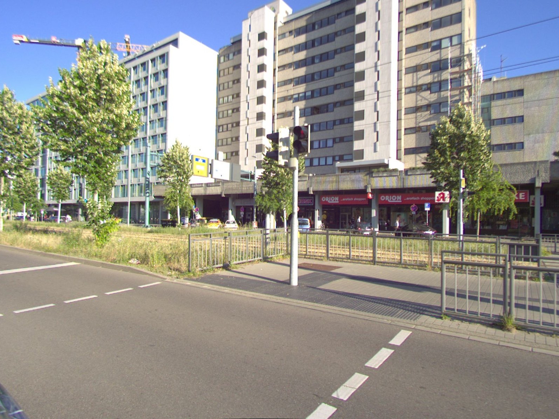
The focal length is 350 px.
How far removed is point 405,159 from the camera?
1924 inches

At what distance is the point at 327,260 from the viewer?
10562 mm

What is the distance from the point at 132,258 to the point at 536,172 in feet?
109

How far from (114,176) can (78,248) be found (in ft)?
9.39

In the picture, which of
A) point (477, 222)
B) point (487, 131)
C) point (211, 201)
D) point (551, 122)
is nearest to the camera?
point (487, 131)

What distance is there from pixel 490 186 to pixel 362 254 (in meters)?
18.1

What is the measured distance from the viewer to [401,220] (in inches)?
1717

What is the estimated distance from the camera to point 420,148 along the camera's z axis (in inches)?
1885

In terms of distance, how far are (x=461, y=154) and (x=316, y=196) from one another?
90.0ft

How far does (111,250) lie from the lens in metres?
11.3

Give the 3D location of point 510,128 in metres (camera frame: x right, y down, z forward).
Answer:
(31.42, -10.78, 48.94)

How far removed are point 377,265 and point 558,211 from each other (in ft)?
147

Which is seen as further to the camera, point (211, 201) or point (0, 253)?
point (211, 201)

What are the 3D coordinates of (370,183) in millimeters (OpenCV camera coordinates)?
(9822, -2706, 38168)

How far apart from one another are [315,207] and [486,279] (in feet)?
138

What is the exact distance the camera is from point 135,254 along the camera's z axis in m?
9.36

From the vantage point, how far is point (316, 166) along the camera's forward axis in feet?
185

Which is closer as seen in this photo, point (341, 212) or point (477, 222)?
point (477, 222)

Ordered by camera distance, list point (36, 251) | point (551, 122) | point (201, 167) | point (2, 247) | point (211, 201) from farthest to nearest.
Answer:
point (211, 201), point (551, 122), point (201, 167), point (2, 247), point (36, 251)

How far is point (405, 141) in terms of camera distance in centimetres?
4892

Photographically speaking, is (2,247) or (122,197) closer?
(2,247)

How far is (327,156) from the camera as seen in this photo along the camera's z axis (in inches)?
2192

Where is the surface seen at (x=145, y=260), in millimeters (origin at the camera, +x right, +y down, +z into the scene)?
(-3670, 1359, 9404)
